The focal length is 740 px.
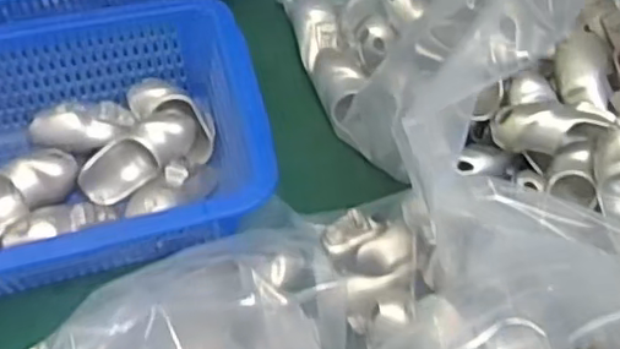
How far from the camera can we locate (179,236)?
0.503m

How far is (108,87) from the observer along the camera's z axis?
580mm

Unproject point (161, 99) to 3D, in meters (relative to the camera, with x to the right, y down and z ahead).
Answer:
(-0.105, -0.055, 0.555)

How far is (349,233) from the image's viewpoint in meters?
0.487

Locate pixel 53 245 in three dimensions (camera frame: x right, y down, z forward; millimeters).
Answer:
(-156, 42, 494)

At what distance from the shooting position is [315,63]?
0.588 meters

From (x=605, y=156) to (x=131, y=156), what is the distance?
325mm

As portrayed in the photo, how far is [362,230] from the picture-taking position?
1.599 feet

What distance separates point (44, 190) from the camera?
1.694 ft

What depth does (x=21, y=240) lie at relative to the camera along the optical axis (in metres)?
0.492

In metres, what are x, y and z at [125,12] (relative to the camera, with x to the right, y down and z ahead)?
(-0.131, -0.118, 0.555)

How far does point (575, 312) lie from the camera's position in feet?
1.258

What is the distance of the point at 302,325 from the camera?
0.385 metres
